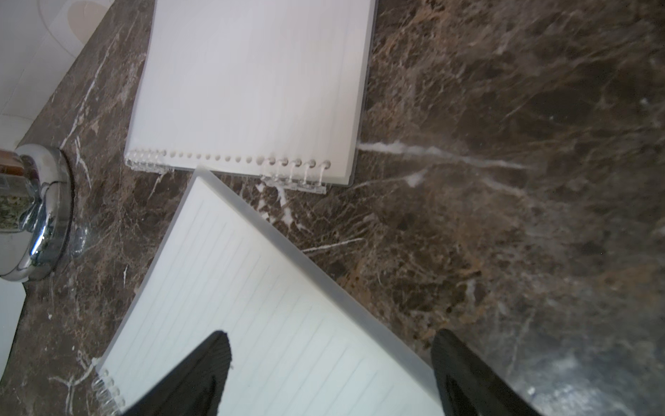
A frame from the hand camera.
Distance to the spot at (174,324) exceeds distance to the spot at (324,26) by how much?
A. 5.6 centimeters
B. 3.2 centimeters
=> B. 3.2 centimeters
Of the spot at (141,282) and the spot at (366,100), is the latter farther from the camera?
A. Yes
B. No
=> B. No
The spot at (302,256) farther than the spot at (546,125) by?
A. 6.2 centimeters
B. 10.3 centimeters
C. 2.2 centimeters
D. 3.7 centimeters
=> D. 3.7 centimeters
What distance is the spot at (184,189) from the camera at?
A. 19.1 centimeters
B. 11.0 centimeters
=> A. 19.1 centimeters
